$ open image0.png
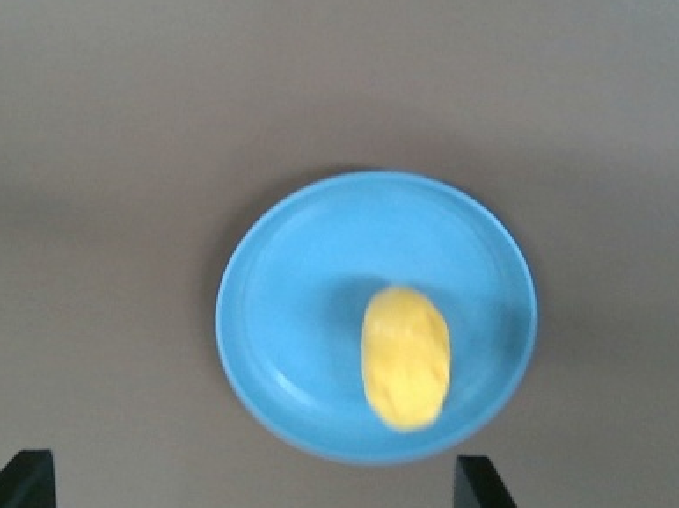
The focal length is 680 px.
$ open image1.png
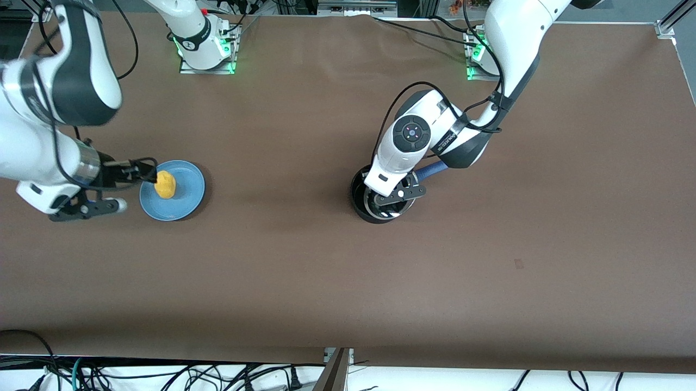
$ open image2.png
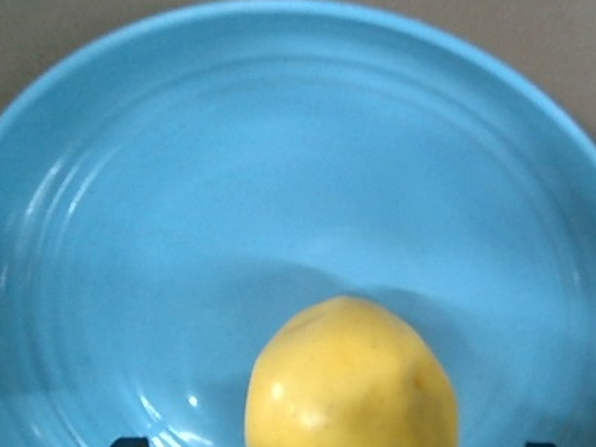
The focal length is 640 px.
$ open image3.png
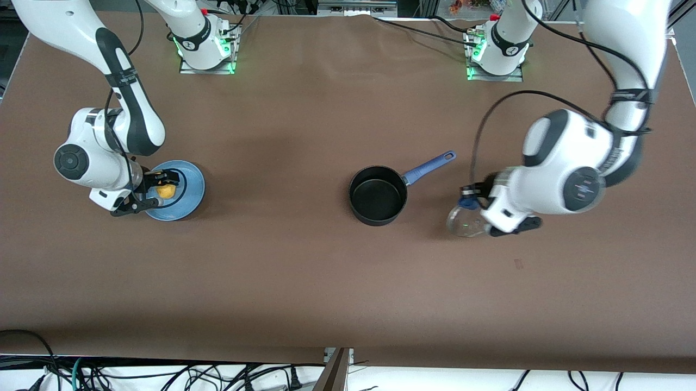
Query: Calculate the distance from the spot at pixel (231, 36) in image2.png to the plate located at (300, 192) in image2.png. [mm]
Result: 44
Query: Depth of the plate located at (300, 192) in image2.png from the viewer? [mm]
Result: 172
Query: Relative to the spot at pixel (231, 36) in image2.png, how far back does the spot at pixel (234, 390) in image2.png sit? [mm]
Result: 40
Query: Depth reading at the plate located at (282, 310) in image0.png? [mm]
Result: 435
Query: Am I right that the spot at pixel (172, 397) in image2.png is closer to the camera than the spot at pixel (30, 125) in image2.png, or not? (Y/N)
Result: N
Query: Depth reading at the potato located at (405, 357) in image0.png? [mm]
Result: 395
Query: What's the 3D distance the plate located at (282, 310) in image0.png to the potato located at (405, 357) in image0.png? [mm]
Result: 88
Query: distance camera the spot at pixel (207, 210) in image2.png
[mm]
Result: 178
